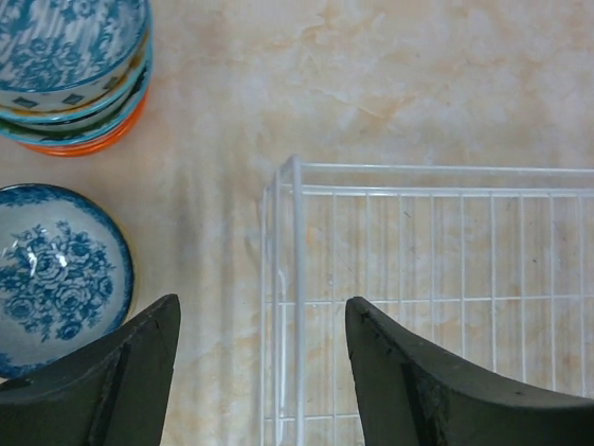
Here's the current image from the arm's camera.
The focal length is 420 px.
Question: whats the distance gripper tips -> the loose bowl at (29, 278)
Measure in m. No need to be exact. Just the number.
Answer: 0.21

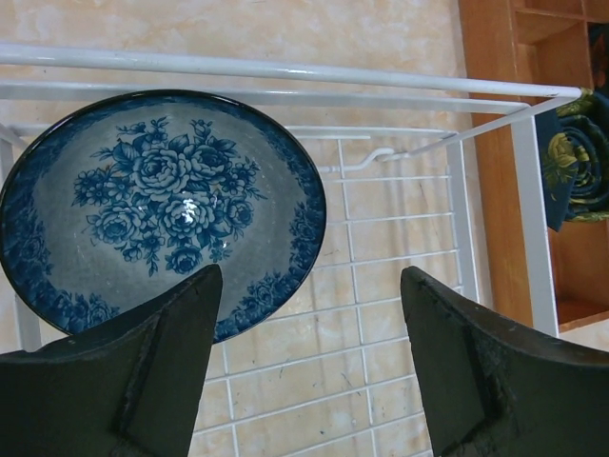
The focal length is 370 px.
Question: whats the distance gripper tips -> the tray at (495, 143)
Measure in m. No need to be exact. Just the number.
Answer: 0.24

